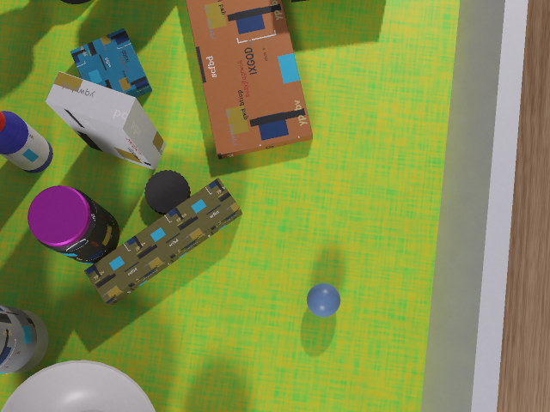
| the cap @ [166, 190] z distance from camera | 94.0 centimetres. |
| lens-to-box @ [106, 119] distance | 79.5 centimetres. |
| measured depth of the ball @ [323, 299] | 87.9 centimetres. |
